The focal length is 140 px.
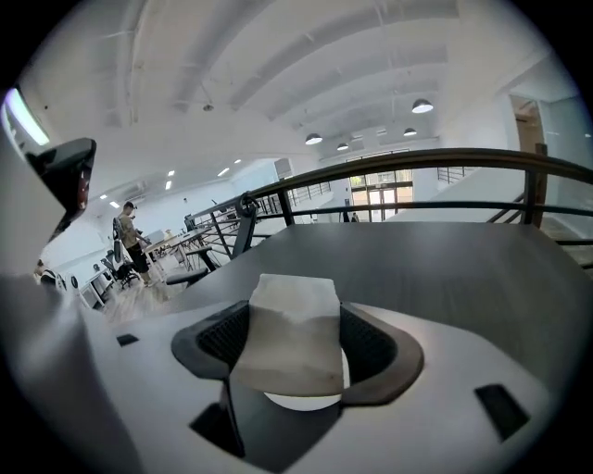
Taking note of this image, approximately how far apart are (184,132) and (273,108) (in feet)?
9.52

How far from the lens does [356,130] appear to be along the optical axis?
206.24 inches

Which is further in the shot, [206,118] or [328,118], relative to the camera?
[328,118]

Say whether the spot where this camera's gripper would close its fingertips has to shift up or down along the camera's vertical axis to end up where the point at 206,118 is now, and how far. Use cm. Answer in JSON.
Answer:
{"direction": "up", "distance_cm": 337.2}

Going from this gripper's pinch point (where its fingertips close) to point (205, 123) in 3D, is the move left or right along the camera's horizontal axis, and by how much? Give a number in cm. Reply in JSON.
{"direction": "left", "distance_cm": 257.3}

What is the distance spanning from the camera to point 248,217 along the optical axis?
0.94 meters

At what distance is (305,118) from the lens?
4.48m

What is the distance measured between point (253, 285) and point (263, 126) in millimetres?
5586

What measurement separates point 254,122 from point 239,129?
0.62 meters

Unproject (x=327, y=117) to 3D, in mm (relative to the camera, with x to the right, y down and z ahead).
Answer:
(1217, -4658, 4509)

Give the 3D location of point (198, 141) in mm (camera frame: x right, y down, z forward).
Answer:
(-2719, -2607, 2990)

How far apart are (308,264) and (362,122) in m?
7.14

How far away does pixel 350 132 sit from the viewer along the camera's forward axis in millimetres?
5385

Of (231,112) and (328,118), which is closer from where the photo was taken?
(231,112)

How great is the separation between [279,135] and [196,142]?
2.97 meters

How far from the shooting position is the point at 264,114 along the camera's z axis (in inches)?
154.43

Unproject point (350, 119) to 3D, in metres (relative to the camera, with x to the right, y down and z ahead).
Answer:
(2.240, -4.781, 4.640)

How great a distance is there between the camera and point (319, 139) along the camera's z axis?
3.87 metres

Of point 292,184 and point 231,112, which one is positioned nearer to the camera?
point 292,184

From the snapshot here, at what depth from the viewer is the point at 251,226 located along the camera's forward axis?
89.4cm

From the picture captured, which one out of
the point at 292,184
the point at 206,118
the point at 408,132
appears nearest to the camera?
the point at 292,184

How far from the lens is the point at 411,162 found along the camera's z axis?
0.40 metres

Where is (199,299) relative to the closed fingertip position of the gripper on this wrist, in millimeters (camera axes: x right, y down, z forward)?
(-272, 133, 229)

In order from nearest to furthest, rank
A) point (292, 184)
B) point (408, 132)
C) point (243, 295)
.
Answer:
point (243, 295) < point (292, 184) < point (408, 132)

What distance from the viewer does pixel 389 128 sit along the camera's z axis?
14.910 ft

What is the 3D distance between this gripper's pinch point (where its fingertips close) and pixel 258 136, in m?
5.47

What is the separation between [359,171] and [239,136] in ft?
15.59
